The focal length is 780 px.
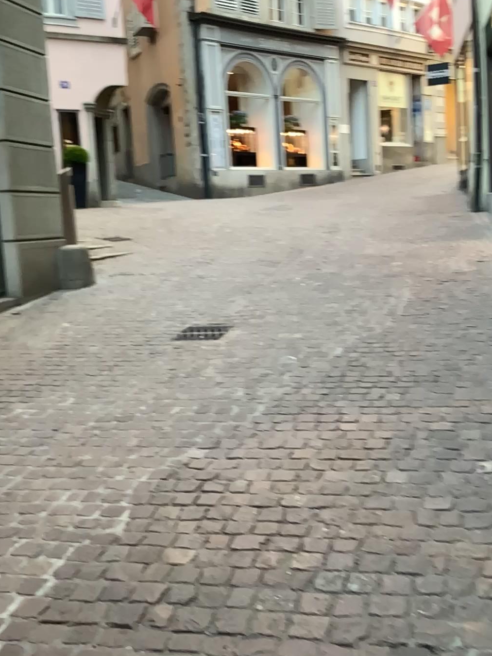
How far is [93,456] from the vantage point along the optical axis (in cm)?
347

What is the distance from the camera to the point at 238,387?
4.27 m

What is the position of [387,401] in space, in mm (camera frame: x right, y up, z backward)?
(686, -357, -3807)

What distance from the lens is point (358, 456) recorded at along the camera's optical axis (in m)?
3.18

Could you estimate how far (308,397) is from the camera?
3990 mm

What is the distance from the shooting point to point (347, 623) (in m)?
2.10

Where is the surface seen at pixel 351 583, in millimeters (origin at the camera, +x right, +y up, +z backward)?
(302, -730, -2279)

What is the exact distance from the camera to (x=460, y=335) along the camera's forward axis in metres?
4.82

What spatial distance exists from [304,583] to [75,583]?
71cm

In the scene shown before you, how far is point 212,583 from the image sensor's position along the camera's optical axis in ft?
7.74

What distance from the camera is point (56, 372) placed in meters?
4.91

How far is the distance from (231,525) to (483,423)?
129cm

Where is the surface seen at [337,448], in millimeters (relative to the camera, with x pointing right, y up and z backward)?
(378, -502, -3280)

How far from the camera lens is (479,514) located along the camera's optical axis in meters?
2.59
